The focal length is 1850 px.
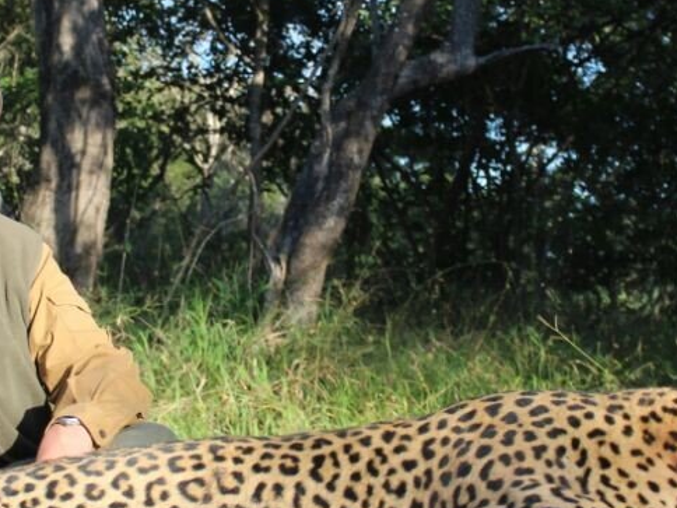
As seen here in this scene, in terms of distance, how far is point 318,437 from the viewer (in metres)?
4.82

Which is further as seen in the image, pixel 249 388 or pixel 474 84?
pixel 474 84

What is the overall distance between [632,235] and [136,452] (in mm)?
9185

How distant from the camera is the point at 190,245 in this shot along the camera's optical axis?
36.2ft

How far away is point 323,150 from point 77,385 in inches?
225

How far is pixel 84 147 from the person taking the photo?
9.89 meters

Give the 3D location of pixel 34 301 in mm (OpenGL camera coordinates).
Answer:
(-849, -133, -5121)

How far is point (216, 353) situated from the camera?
819cm

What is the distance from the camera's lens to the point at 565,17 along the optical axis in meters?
11.8

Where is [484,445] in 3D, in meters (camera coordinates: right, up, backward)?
(0.37, -0.48, -4.71)

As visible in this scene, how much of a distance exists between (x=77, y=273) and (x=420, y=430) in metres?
5.21

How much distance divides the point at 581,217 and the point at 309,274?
3739 mm

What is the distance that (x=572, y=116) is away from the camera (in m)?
13.2

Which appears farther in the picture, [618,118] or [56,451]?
[618,118]

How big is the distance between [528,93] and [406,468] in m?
8.80

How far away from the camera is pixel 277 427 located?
7.28 metres

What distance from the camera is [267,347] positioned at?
8.68 meters

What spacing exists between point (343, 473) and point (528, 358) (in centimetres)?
425

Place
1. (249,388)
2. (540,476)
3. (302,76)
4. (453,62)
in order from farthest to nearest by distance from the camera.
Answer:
(302,76) → (453,62) → (249,388) → (540,476)

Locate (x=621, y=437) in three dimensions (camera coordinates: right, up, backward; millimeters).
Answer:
(706, -458, -4669)

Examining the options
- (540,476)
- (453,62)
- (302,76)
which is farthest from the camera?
(302,76)

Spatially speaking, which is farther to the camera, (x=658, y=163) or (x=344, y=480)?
(x=658, y=163)

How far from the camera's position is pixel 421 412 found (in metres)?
7.56
